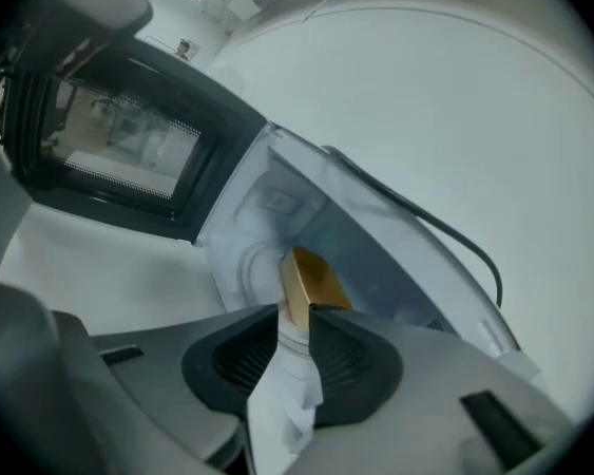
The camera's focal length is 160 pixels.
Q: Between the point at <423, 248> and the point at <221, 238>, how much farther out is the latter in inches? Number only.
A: 6.7
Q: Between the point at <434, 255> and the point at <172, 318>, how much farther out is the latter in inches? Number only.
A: 2.3
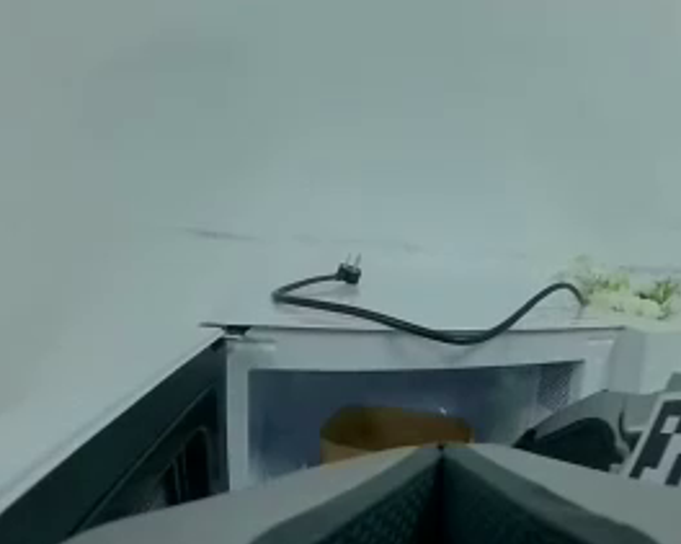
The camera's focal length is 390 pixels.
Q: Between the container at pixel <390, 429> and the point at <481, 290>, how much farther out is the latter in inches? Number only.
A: 4.9
